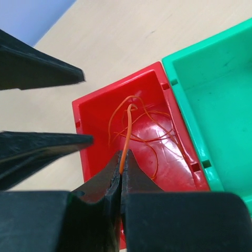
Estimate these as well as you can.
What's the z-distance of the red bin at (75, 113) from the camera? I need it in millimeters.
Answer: 254 mm
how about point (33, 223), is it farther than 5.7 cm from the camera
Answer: no
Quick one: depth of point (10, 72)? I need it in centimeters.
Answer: 15.4 cm
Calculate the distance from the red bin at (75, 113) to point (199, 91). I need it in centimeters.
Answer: 16.6 cm
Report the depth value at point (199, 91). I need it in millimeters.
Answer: 280 mm
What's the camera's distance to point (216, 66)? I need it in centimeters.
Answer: 24.8 cm
